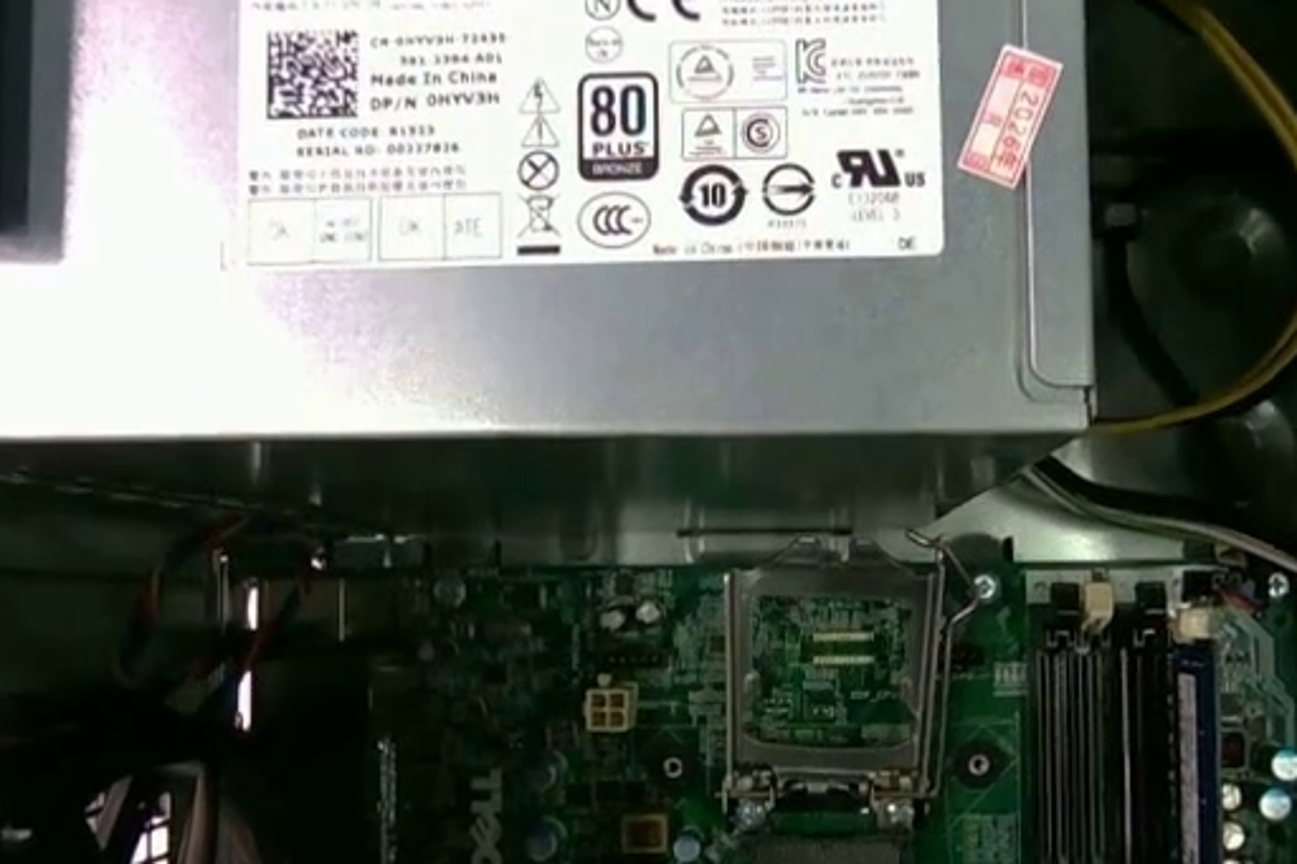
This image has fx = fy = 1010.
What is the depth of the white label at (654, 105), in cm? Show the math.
Actual size ≈ 7.7 cm
Endpoints: (241, 105), (938, 105)
Size in pixels = 938 − 241 = 697 px
Distance from the camera = focal length × actual size / size in pixels = 1010 × 7.7 / 697 = 11.2 cm
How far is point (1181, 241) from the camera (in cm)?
26.4
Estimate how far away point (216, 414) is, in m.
0.109
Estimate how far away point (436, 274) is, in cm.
10.9
